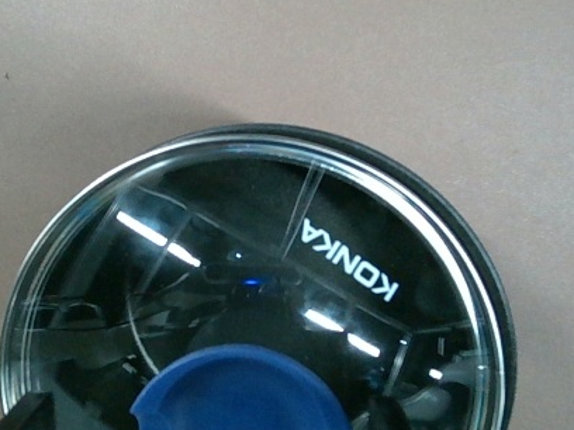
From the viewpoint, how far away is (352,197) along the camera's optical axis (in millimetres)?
189

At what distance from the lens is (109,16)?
24.9 cm

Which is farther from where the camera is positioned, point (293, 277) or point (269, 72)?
point (269, 72)

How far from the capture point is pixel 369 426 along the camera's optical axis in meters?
0.149

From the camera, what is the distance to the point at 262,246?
0.203m

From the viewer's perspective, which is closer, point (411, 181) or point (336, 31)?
point (411, 181)

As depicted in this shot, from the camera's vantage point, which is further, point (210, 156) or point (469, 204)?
point (469, 204)

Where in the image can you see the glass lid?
[256,287]

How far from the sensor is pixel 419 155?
0.253m

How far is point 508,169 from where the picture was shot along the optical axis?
0.253m

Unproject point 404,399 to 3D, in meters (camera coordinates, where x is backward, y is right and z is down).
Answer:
(-0.199, 0.042, 0.067)

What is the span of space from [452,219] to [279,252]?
6.2cm

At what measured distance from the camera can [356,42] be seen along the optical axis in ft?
0.810

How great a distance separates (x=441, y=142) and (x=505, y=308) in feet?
0.323

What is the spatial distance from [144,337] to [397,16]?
0.574 feet

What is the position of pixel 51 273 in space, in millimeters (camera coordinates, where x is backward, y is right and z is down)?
(-176, -79, 19)

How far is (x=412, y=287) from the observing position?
0.190 m

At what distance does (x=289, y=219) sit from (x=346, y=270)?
27mm
